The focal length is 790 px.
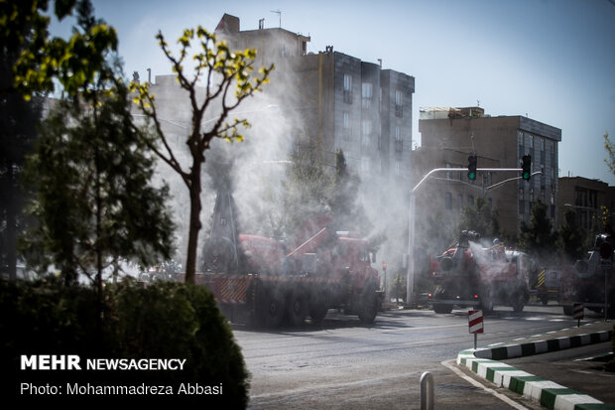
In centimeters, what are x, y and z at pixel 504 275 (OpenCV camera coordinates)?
(883, 316, 3528)

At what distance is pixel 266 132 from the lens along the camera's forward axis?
39.4 m

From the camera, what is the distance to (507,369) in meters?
12.6

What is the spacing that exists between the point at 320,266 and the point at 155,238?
21.0 m

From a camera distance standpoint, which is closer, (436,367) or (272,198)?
(436,367)

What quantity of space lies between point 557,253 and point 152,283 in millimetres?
61077

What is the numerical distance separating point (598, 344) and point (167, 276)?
14938 mm

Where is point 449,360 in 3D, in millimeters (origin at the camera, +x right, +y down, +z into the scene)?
(2845, 3113, 15734)

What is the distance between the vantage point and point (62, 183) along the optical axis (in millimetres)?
6594

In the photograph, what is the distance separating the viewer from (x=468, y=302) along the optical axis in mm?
33094

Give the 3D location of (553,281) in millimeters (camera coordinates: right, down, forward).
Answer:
(14660, 4543, 46812)

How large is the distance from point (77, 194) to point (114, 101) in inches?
33.6

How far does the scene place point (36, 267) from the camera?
6793mm

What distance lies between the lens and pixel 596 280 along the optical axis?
34.7 m

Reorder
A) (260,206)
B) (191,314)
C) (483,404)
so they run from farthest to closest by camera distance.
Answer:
(260,206) → (483,404) → (191,314)

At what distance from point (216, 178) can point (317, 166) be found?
608 cm

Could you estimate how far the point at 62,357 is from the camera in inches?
232

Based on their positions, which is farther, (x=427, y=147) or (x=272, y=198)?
(x=427, y=147)

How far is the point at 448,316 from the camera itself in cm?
3266

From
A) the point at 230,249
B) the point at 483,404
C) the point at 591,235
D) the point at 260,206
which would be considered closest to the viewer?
the point at 483,404

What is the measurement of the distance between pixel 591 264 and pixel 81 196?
3208 centimetres

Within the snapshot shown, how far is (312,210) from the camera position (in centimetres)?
3441

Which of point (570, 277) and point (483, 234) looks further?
point (483, 234)
